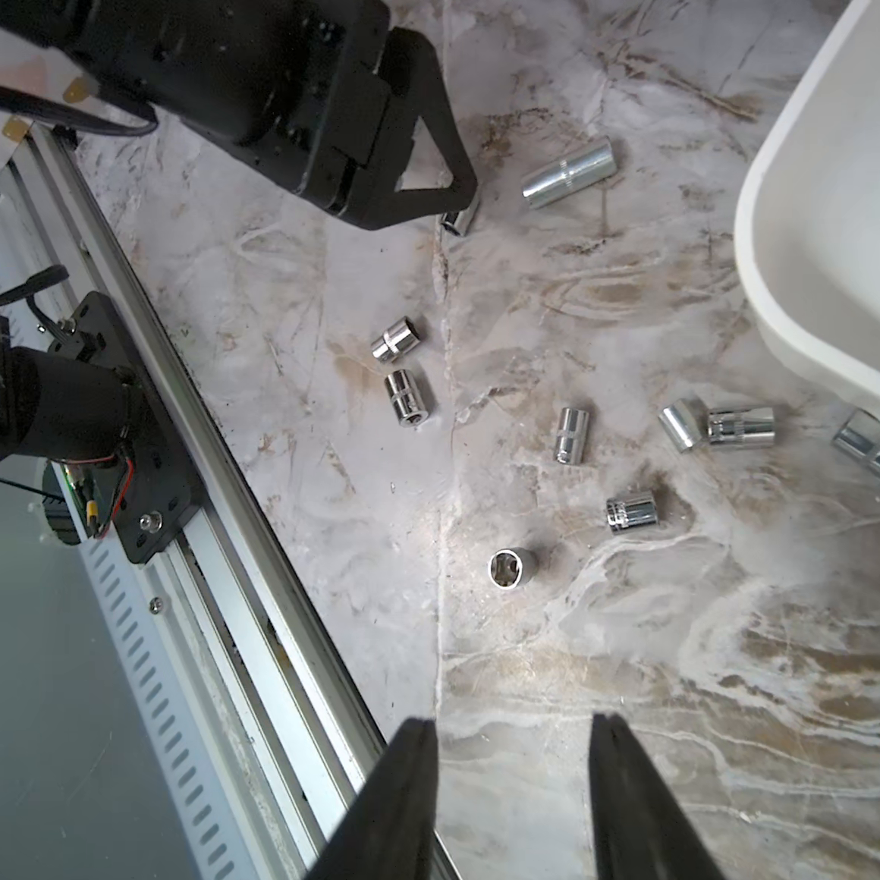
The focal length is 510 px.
[request] How far does the hand need to go straight ahead to be even with the aluminium rail @ [256, 542]?
A: 20 centimetres
B: 14 centimetres
C: 28 centimetres
D: 10 centimetres
[reply] A: 20 centimetres
[request] How far is the aluminium rail @ [256, 542] displaced sideways from the gripper fingers?
A: 16 centimetres left
B: 16 centimetres right
[reply] A: 16 centimetres left
